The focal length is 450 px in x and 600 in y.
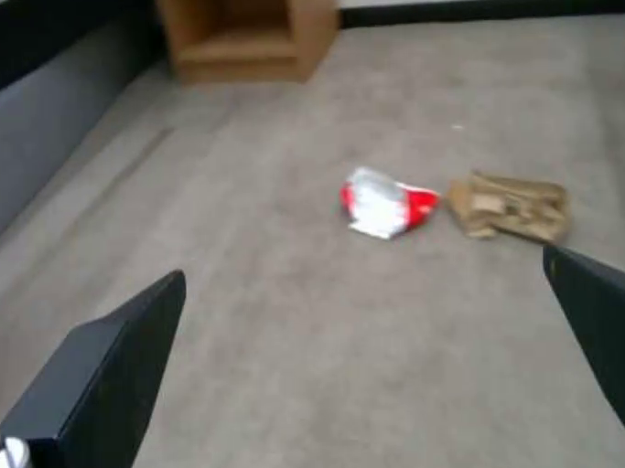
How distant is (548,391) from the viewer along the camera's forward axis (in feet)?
1.60

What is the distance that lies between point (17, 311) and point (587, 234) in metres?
0.89

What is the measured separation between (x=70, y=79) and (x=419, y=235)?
903 mm

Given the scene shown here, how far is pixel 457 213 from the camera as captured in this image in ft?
2.27

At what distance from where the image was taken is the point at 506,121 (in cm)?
87.8

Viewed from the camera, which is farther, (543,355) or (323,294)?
(323,294)

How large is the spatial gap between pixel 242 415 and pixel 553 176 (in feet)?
1.88

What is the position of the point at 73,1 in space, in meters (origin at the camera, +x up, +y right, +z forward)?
(0.406, -0.553, 1.056)

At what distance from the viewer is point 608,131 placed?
79.5cm

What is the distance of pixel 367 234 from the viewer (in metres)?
0.73

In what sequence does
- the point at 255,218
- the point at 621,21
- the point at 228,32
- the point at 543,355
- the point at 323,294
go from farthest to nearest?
the point at 228,32, the point at 621,21, the point at 255,218, the point at 323,294, the point at 543,355

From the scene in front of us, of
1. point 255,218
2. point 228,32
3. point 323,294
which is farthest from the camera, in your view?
point 228,32

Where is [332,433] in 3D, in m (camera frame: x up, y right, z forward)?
(-0.167, 0.023, 0.508)

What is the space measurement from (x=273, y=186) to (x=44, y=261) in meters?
0.43

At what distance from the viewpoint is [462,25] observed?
1256mm

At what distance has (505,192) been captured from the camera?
0.65 m

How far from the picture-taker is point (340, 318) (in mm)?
619

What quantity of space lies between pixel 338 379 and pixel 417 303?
0.458 feet

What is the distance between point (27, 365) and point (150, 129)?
0.59m

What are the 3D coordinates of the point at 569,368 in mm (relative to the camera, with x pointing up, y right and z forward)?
(-115, 292, 502)

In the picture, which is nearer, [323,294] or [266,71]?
[323,294]

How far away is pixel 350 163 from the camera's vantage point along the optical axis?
87.7 cm

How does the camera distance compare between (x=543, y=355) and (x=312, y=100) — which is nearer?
(x=543, y=355)
